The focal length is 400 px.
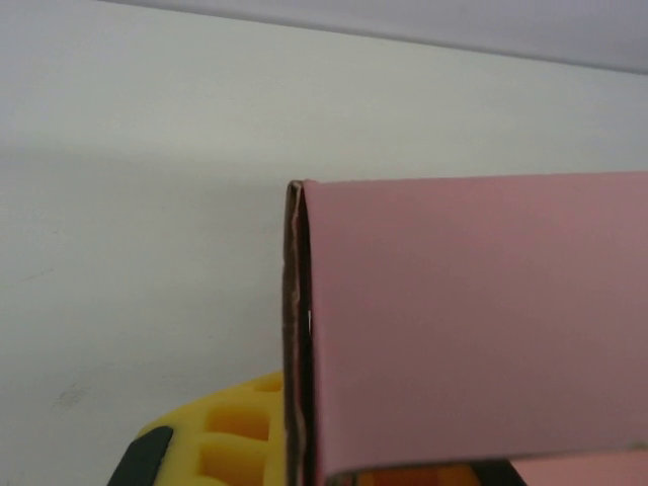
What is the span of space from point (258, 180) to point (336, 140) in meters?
0.086

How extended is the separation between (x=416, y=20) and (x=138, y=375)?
48.1 cm

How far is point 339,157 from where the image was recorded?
338mm

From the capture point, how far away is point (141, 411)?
20.6 cm

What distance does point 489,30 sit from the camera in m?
0.493

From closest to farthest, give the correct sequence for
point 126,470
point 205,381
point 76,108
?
point 126,470
point 205,381
point 76,108

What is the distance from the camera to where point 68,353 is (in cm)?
21.5

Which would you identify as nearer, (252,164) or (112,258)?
(112,258)

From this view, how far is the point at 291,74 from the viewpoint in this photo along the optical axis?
39.0 cm

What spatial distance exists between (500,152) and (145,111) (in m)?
0.326

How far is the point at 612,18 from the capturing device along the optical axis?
1.615ft

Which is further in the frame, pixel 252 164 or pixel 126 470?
pixel 252 164

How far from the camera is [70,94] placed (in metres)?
0.320

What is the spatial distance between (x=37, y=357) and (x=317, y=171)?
223 mm

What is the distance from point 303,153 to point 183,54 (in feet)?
0.535

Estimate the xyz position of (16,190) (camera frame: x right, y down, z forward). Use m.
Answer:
(-0.204, -0.035, 0.263)

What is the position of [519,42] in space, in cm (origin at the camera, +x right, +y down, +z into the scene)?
(25.7, -26.0, 50.8)

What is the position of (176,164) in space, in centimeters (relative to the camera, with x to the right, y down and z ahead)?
(-11.0, -6.0, 30.1)

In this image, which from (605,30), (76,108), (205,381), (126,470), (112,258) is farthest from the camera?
(605,30)

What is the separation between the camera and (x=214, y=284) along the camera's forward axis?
9.99 inches

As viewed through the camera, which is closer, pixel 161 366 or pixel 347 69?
pixel 161 366

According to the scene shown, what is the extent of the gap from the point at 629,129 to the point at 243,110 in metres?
0.438

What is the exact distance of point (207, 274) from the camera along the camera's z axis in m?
0.256
